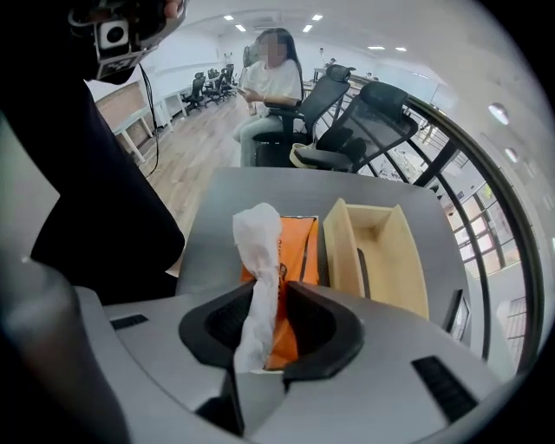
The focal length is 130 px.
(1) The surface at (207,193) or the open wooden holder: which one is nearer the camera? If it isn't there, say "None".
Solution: The open wooden holder
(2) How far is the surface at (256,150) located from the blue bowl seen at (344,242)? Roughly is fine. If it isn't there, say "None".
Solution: None
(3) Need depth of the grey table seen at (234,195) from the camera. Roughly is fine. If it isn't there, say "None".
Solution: Roughly 272 mm
